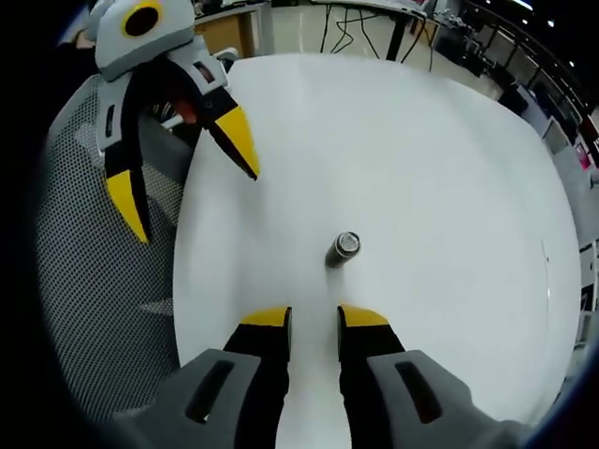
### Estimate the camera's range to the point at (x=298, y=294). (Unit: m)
That's 0.152 metres.

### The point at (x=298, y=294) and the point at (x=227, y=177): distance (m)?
It comes to 0.135 metres.

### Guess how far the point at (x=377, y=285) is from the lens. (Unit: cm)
Roughly 15.4 centimetres.

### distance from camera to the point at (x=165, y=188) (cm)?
Approximately 18.0 centimetres.

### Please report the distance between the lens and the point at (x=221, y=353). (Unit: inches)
Depth: 2.3 inches.

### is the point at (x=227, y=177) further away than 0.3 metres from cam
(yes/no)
No

